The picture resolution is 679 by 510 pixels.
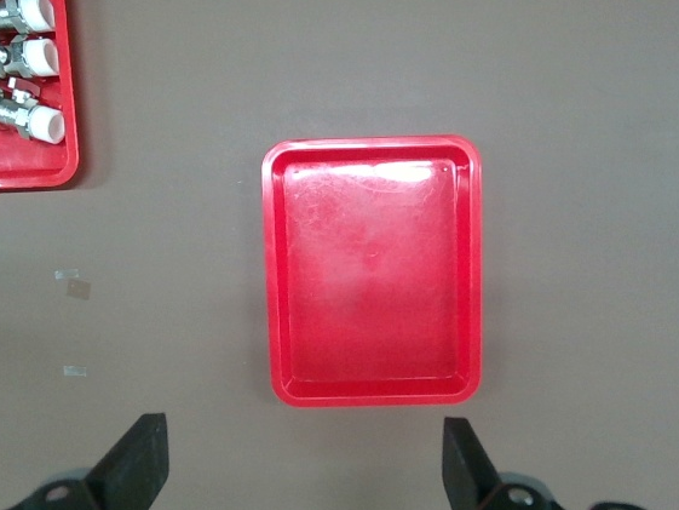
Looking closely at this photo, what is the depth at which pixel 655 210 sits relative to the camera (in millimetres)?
587

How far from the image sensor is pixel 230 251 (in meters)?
0.60

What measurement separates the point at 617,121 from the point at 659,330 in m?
0.27

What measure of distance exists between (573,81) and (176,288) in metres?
0.57

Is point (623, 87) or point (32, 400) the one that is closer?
point (623, 87)

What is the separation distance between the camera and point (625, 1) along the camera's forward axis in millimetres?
564

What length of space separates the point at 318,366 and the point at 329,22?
434 mm

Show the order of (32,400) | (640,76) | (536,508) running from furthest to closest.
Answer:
(32,400) → (640,76) → (536,508)

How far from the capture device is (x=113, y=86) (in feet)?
1.93

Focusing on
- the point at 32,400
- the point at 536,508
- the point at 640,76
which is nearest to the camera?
the point at 536,508

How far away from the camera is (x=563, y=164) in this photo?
1.917 feet

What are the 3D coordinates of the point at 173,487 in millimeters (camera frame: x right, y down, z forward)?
(-227, 319, 637)

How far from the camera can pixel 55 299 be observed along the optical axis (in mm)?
616

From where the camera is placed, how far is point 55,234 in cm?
60.8

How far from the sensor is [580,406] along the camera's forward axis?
61.3cm

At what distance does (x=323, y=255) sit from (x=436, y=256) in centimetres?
14.3

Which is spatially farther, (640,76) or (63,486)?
(640,76)

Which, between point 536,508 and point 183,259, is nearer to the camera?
point 536,508

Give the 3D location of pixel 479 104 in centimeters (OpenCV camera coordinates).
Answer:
(17.4, -18.6, 58.0)

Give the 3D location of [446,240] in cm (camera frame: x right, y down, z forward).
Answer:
(13.5, -1.8, 59.5)

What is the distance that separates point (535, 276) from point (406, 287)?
16.7cm

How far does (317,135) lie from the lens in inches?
23.16

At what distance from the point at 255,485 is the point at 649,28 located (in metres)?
0.77
